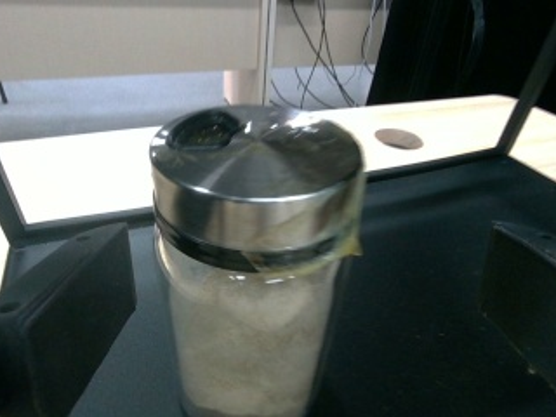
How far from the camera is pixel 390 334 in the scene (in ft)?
0.745

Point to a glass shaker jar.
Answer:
(256, 261)

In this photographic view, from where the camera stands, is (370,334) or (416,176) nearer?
(370,334)

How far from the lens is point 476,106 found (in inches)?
22.04

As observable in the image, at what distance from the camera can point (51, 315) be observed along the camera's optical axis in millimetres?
65

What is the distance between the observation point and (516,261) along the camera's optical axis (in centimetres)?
8.5

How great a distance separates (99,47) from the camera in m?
1.556

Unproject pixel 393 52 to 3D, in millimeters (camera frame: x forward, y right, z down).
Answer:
(1053, 323, -435)

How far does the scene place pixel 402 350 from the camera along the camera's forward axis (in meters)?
0.219

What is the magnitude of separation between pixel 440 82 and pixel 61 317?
1.139 m

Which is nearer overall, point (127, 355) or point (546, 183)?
point (127, 355)

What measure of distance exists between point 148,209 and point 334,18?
1987 millimetres

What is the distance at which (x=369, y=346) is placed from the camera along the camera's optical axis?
218 millimetres

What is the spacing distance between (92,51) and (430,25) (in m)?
1.313

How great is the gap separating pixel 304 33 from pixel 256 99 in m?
0.424

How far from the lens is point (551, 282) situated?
0.250ft

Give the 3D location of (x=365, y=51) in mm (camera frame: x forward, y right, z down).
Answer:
(2070, 482, -864)
